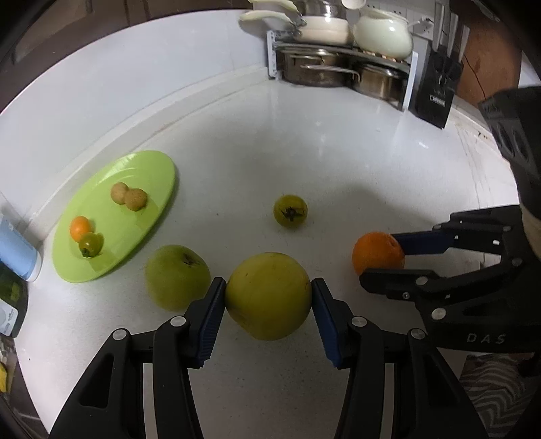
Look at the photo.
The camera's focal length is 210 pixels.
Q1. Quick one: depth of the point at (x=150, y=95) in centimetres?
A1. 30.1 cm

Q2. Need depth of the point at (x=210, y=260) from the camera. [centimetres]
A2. 17.6 cm

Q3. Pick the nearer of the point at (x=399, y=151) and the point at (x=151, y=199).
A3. the point at (x=151, y=199)

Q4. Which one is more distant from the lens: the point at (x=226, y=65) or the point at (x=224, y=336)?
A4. the point at (x=226, y=65)

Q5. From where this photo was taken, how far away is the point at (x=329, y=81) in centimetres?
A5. 44.0 cm

